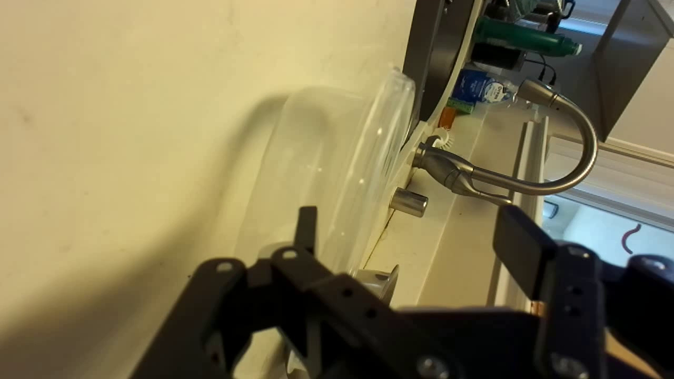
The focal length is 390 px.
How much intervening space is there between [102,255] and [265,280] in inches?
2.67

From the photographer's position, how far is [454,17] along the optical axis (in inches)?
33.31

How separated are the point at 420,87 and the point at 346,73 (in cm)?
46.0

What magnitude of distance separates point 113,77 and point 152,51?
1.7cm

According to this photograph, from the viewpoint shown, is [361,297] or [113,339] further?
[113,339]

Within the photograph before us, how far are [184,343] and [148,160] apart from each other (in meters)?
0.084

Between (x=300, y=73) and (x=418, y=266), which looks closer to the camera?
(x=300, y=73)

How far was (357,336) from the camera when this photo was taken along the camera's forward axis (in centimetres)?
8.0

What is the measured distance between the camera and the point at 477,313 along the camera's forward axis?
3.77 inches

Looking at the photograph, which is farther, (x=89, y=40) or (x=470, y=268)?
(x=470, y=268)

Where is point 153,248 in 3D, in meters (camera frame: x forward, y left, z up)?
(0.162, 0.078, -0.024)

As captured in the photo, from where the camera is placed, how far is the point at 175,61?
0.141 m

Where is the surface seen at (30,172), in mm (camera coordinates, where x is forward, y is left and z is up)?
(107, 86, 5)

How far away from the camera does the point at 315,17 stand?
224mm

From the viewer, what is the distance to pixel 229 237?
216 millimetres

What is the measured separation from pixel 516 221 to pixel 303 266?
8.4 centimetres

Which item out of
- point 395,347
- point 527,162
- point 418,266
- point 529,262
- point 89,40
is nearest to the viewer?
point 395,347

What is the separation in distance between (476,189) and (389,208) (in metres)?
0.183

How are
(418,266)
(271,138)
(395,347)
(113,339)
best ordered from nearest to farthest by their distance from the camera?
(395,347), (113,339), (271,138), (418,266)

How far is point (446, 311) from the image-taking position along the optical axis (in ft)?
0.319

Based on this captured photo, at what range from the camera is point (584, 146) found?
788mm

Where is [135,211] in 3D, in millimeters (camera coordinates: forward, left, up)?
(147, 77, -8)

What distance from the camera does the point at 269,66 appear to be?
0.197m
